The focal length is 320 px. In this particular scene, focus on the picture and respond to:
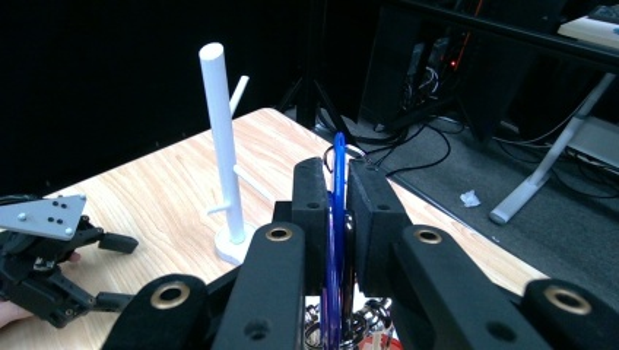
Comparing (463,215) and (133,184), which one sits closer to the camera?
(133,184)

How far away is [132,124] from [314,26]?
2.698 feet

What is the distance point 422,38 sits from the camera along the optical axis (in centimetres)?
158.5

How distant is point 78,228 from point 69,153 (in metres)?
0.930

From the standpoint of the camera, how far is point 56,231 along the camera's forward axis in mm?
278

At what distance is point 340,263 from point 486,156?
1863 mm

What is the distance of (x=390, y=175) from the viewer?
1.557m

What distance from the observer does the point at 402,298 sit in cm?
7.1

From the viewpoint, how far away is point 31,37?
0.876 metres

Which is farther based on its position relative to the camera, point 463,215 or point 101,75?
point 463,215

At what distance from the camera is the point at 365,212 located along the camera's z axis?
0.081m

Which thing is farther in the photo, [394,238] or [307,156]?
[307,156]

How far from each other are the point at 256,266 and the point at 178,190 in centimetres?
47.8

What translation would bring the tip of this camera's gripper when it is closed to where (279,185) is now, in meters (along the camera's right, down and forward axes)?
(-0.056, 0.012, 0.401)

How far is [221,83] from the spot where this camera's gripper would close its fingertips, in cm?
19.9

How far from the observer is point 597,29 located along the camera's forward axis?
103.0 centimetres

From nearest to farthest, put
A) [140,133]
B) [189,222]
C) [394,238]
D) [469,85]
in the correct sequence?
[394,238] → [189,222] → [140,133] → [469,85]

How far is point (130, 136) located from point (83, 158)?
17.2 centimetres

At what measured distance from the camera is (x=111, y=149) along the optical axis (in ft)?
3.877

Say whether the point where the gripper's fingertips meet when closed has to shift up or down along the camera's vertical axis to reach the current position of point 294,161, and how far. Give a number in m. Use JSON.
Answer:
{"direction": "up", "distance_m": 0.031}

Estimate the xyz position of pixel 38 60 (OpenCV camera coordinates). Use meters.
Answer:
(-0.780, -0.330, 0.909)

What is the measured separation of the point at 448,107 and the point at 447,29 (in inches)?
17.77

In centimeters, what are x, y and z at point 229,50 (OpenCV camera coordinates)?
(-32.5, -51.2, 130.0)

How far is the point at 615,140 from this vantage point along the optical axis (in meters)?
1.248

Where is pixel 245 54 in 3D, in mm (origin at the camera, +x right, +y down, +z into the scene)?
(-271, -518, 1366)

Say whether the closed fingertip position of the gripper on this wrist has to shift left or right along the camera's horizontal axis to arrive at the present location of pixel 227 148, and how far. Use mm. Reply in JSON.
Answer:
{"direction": "left", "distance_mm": 90}

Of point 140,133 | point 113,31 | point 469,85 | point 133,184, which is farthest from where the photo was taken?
point 469,85
